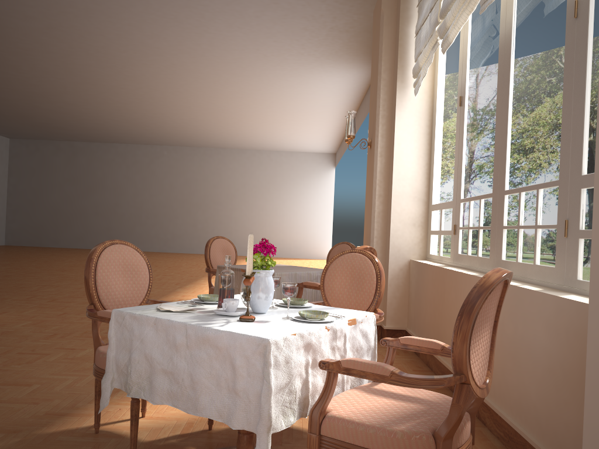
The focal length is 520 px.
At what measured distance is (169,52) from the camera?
894cm

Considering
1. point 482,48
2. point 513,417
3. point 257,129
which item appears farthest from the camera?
point 257,129

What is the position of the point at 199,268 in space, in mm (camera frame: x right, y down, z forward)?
(-2442, 921, 12624)

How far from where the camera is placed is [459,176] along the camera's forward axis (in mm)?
3970

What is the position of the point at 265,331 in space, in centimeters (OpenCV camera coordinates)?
(-11, 34, 173)

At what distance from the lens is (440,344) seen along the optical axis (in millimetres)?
1945

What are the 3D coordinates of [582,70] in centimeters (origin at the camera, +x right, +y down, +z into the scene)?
(125, -70, 228)

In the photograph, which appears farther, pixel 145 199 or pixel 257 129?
pixel 145 199

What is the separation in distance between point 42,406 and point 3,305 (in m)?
3.79

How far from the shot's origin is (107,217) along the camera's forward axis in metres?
19.4

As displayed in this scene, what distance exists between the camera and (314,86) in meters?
10.7

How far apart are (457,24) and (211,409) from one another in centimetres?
302

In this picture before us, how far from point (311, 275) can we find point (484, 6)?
239 cm

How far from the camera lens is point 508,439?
252cm

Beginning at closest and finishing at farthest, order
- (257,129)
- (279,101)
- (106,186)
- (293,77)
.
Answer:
(293,77) → (279,101) → (257,129) → (106,186)

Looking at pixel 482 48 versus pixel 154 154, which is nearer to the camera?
pixel 482 48

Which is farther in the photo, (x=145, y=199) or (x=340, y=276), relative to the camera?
(x=145, y=199)

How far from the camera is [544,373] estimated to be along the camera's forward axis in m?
2.19

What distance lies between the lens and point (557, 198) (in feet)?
8.12

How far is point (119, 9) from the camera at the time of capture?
7.25 m

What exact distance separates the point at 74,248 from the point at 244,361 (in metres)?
19.3

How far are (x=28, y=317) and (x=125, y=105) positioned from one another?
8.91m

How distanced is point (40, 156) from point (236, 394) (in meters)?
20.4
